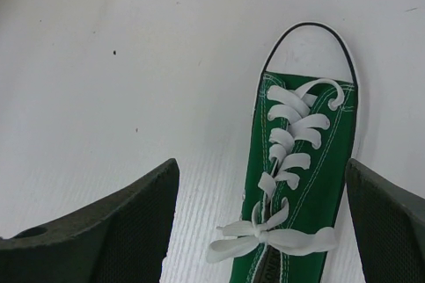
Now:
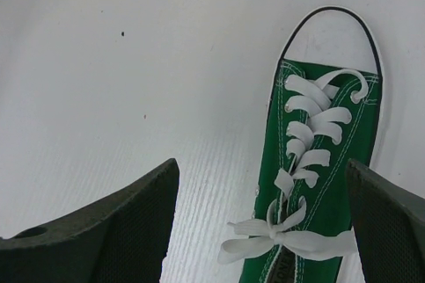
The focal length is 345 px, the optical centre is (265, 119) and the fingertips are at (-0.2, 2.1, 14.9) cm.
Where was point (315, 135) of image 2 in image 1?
[295, 140]
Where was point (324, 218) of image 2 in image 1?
[306, 218]
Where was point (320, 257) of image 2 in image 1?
[302, 253]
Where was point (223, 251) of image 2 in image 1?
[212, 251]
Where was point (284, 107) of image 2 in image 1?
[267, 116]
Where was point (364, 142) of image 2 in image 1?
[343, 146]
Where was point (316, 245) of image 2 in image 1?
[298, 242]
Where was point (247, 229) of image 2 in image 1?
[234, 231]
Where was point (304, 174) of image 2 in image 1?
[286, 176]
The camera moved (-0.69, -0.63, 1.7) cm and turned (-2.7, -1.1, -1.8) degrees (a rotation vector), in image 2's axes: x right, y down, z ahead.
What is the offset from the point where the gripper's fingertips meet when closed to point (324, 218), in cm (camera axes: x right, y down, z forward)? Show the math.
Same point in image 1: (306, 218)
Lens distortion: small
Corrected for the turn = (306, 218) rotated by (2.7, 1.1, 1.8) degrees = (309, 202)
Shift in y = 202 - 218 = -16 px
Pixels from centre = 202 - 119 = 83 px
Depth = (focal length × move down - pixels from centre × move ahead) / shift = (345 × (-0.63) - 83 × 1.7) / (-16) = (-217.35 - 141.1) / (-16) = -358.45 / (-16) = 22.4 cm
Right of the camera = (x - centre x) × depth / focal length = (324 - 265) × 22.4 / 345 = 3.8 cm
Down from the camera = (y - centre y) × depth / focal length = (218 - 119) × 22.4 / 345 = 6.4 cm
From the fingertips = (right, down, depth) - fingertips = (3.8, 6.4, 22.4) - (-0.2, 2.1, 14.9) = (4.0, 4.3, 7.5) cm
Between the fingers? no
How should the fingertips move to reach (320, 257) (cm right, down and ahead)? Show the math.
Same point in image 1: (302, 253)
Lens distortion: small
Corrected for the turn = (302, 253) rotated by (2.7, 1.1, 1.8) degrees = (304, 236)
Shift in y = 236 - 257 = -21 px
Pixels from centre = 236 - 119 = 117 px
Depth = (focal length × move down - pixels from centre × move ahead) / shift = (345 × (-0.63) - 117 × 1.7) / (-21) = (-217.35 - 198.9) / (-21) = -416.25 / (-21) = 19.8 cm
Right of the camera = (x - centre x) × depth / focal length = (320 - 265) × 19.8 / 345 = 3.2 cm
Down from the camera = (y - centre y) × depth / focal length = (257 - 119) × 19.8 / 345 = 7.9 cm
From the fingertips = (right, down, depth) - fingertips = (3.2, 7.9, 19.8) - (-0.2, 2.1, 14.9) = (3.4, 5.8, 4.9) cm
Between the fingers? no
